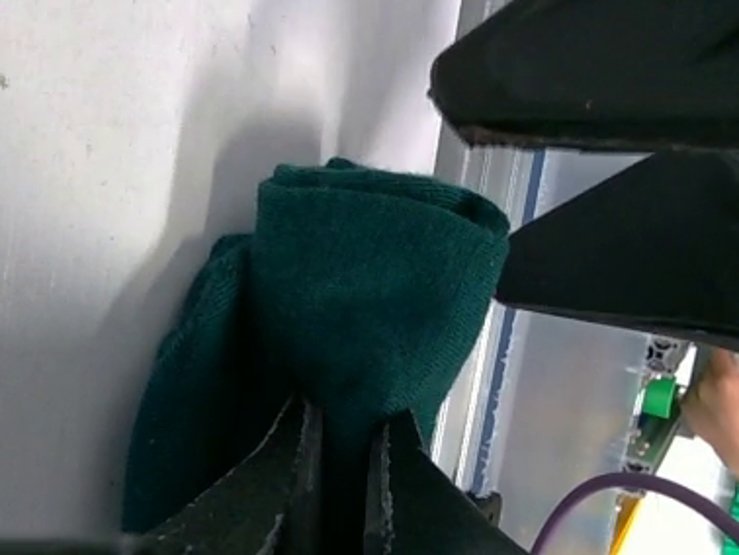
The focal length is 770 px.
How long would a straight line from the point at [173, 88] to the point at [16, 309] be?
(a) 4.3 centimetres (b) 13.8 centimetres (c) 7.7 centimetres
(a)
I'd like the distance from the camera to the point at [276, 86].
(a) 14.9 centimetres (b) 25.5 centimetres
(a)
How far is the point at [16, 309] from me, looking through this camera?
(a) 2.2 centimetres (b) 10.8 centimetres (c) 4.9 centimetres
(b)
